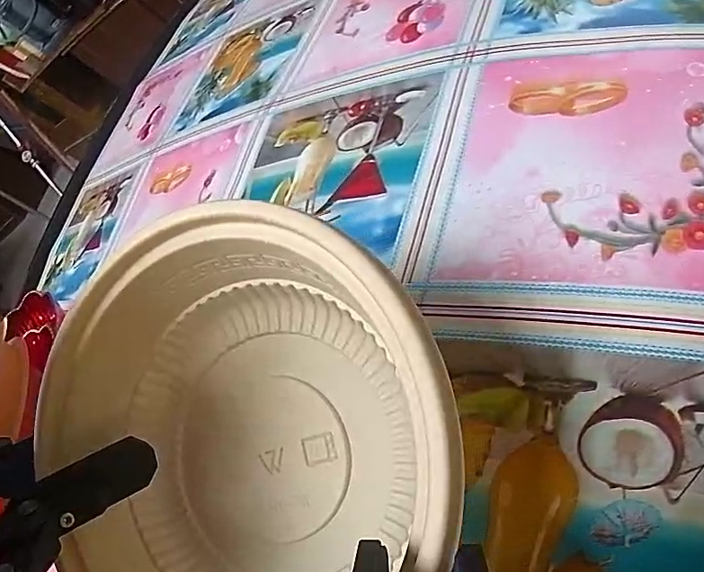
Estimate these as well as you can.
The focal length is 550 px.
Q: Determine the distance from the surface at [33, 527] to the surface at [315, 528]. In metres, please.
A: 0.086 metres
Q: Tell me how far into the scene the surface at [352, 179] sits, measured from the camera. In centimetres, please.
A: 27.6 centimetres
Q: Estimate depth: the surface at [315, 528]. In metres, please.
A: 0.154 metres
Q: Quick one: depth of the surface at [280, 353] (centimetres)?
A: 17.2 centimetres
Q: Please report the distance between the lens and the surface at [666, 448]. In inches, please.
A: 5.5 inches
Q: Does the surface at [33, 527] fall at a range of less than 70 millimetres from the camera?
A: nope
